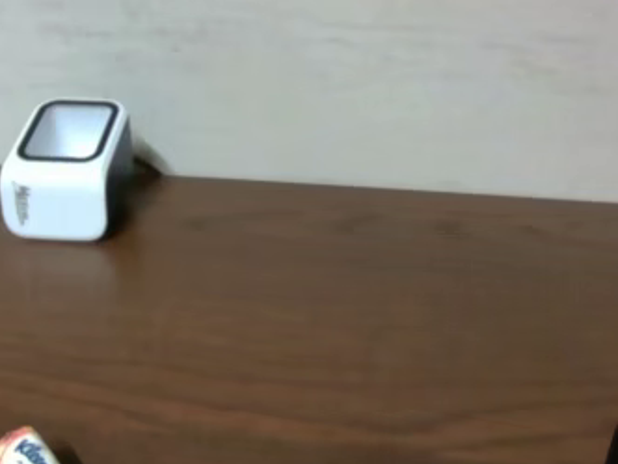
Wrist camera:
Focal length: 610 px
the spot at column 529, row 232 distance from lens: 54 centimeters
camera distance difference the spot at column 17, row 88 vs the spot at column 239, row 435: 28 centimeters
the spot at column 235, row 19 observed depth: 55 centimeters
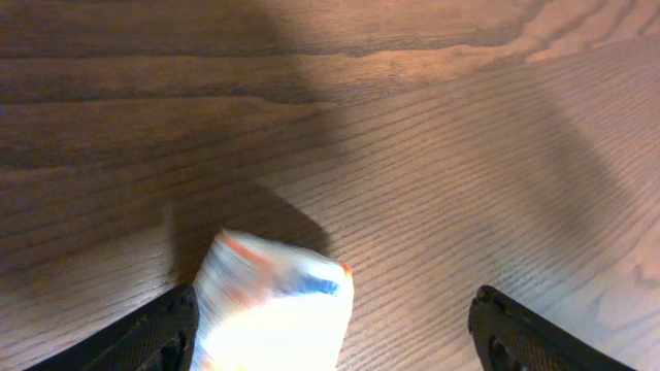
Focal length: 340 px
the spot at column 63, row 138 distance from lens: 11 centimeters
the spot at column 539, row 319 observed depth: 7 centimeters
